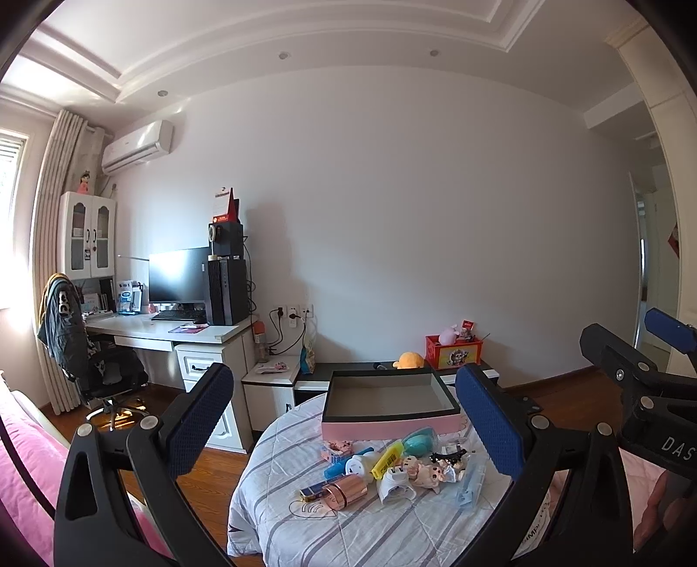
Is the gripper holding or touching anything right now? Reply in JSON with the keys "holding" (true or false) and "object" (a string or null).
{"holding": false, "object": null}
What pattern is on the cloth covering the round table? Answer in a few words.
Grey stripes on white
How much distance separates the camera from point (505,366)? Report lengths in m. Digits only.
1.70
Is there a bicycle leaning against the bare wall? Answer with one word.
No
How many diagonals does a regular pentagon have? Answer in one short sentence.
A regular pentagon has five diagonals.
